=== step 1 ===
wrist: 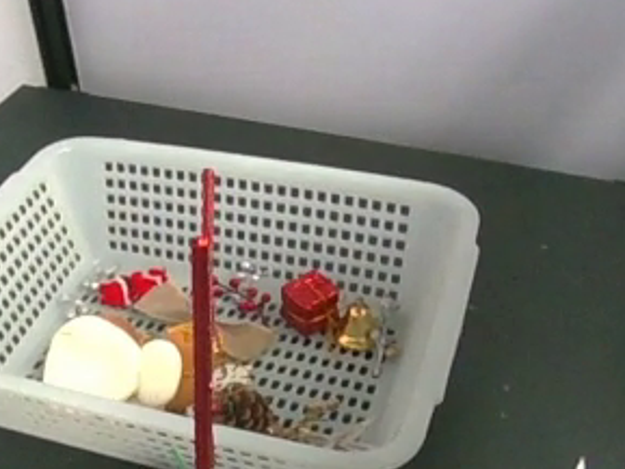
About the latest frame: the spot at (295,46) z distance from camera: 932 millimetres.
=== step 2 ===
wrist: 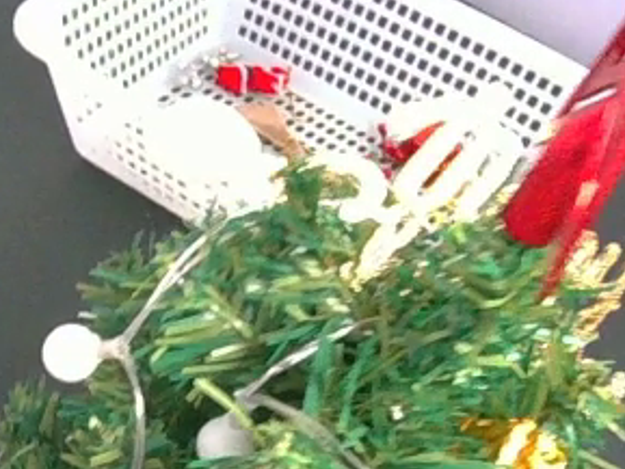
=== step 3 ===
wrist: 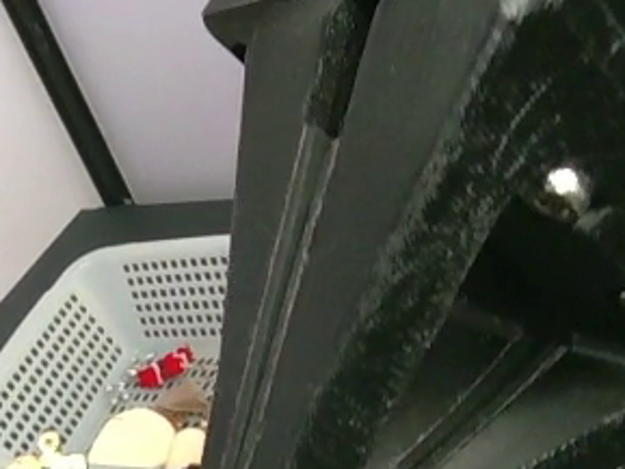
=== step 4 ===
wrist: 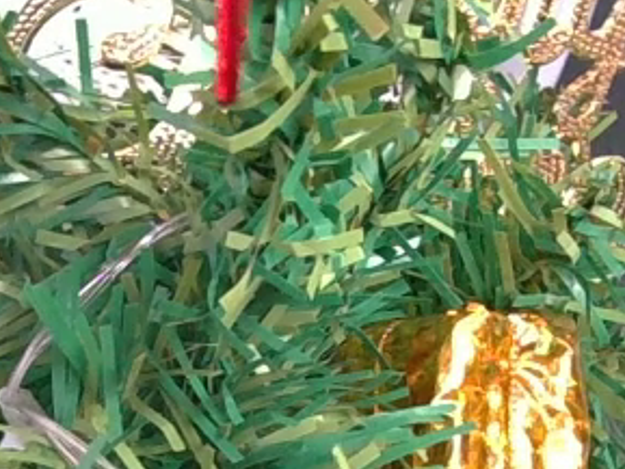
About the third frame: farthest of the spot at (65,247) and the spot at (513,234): The spot at (65,247).
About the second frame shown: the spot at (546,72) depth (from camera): 635 millimetres.
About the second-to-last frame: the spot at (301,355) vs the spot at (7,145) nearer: The spot at (301,355).
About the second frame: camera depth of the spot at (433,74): 666 millimetres.
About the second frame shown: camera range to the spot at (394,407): 190 millimetres.
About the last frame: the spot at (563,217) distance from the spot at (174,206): 59 millimetres.
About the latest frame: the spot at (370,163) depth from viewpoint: 117 millimetres.
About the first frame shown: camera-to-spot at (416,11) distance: 867 millimetres.
